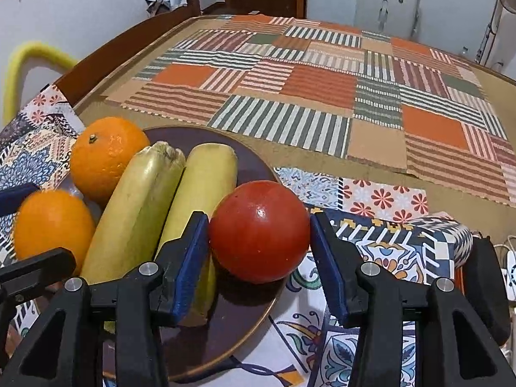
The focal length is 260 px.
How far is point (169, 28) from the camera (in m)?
0.998
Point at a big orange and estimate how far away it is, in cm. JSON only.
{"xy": [104, 149], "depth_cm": 14.9}
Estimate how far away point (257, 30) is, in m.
0.936
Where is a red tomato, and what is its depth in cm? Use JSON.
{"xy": [258, 229], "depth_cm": 10.2}
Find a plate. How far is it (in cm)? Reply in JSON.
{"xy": [193, 351], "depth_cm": 10.0}
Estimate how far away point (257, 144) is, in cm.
49.8
